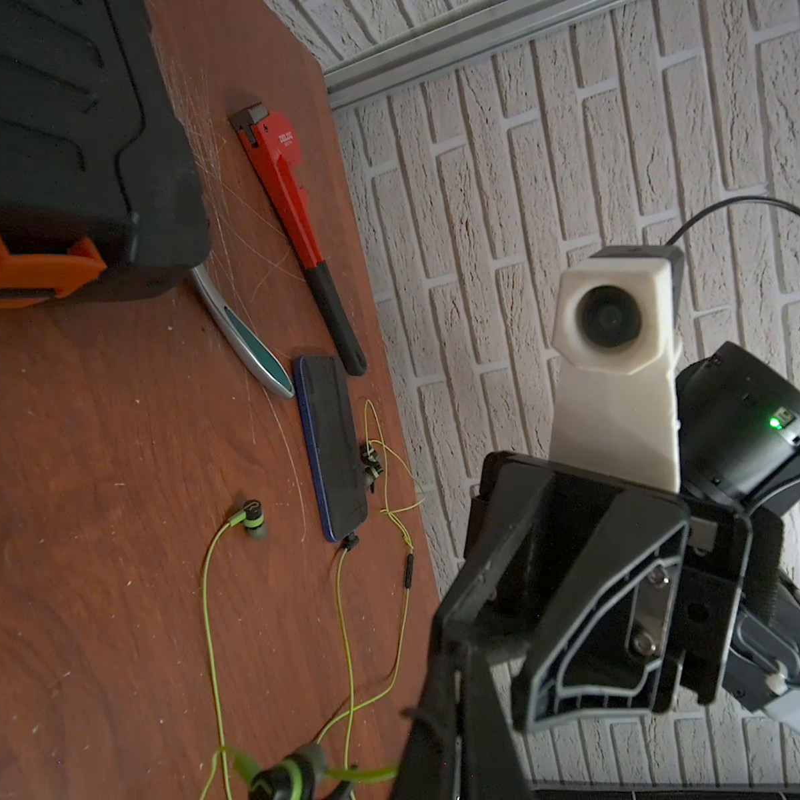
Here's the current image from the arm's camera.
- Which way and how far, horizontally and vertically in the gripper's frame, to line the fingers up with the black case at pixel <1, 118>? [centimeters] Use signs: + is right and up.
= -11.8, 9.9
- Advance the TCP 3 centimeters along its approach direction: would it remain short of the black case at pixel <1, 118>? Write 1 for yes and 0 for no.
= 1
